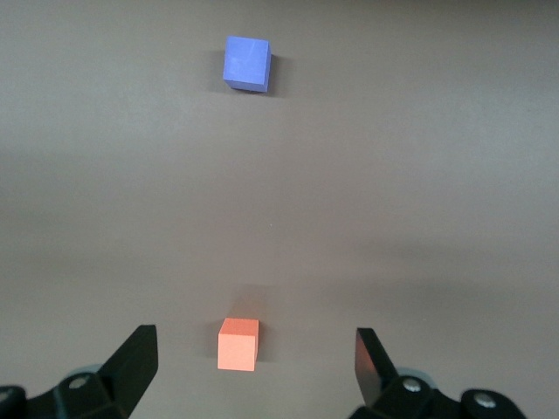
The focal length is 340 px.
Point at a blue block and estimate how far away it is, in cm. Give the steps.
Position in the image: (247, 54)
Endpoints: (225, 61), (270, 66)
Apparent span = √((270 − 225)² + (66 − 61)²) = 45 px
Real span ≈ 6.5 cm
Depth = focal length × real span ÷ apparent span = 340 × 6.5 ÷ 45 = 49.1 cm
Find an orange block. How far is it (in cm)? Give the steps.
Position in the image: (238, 340)
Endpoints: (219, 343), (257, 345)
Apparent span = √((257 − 219)² + (345 − 343)²) = 38 px
Real span ≈ 6.3 cm
Depth = focal length × real span ÷ apparent span = 340 × 6.3 ÷ 38 = 56.4 cm
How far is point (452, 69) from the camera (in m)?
0.528
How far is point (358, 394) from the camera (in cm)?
62.1
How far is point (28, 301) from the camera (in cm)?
60.6
